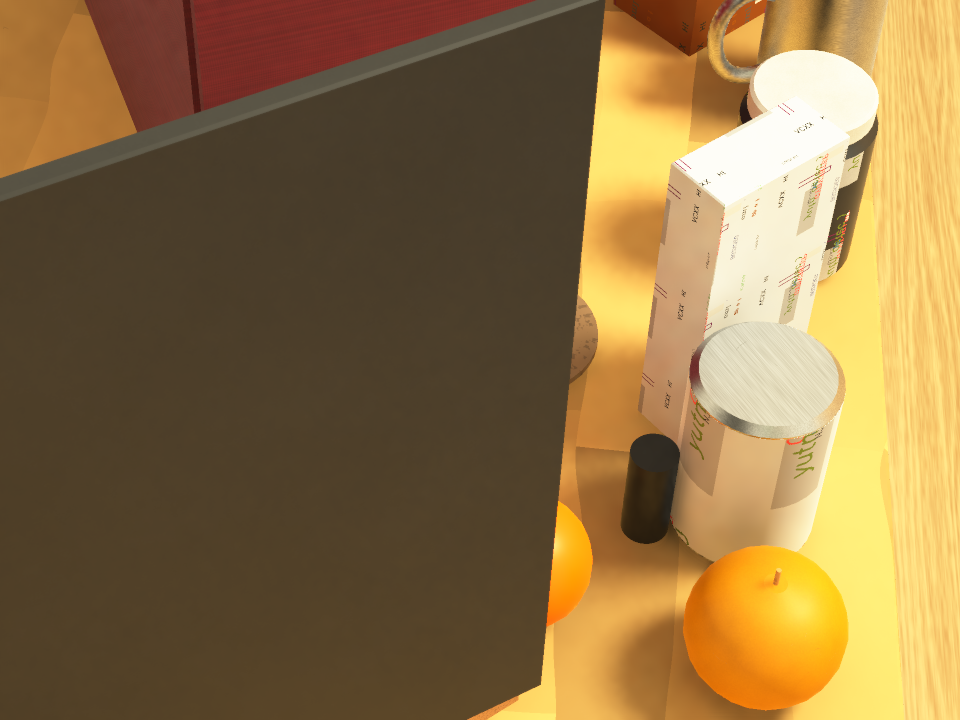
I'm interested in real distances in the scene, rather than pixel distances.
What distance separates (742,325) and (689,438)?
6.0cm

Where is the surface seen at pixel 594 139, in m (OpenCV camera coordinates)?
(0.070, -0.134, 1.210)

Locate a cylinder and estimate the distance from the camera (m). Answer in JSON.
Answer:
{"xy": [649, 488], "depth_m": 0.973}

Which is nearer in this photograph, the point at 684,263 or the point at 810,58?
the point at 684,263

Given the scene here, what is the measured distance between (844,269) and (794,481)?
233 mm

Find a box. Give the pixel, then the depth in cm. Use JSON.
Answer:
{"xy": [739, 242], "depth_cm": 94.3}

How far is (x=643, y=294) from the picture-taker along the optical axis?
3.685ft

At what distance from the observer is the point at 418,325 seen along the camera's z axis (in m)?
0.617

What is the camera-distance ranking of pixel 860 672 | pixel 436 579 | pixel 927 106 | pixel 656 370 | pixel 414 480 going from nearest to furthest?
pixel 414 480
pixel 436 579
pixel 860 672
pixel 656 370
pixel 927 106

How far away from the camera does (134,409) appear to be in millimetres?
577

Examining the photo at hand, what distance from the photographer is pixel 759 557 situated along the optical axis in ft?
3.013

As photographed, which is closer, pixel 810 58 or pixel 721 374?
pixel 721 374

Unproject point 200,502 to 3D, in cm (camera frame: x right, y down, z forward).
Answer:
(-8.7, 4.5, 62.2)

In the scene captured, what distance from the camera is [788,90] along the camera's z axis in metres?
1.063

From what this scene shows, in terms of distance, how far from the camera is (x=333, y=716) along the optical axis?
75.3 centimetres

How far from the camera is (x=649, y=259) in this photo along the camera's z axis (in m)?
1.142

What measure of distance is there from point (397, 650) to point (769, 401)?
0.262 m

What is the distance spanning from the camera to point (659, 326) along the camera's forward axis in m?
1.007

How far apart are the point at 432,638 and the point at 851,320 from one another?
1.464 feet
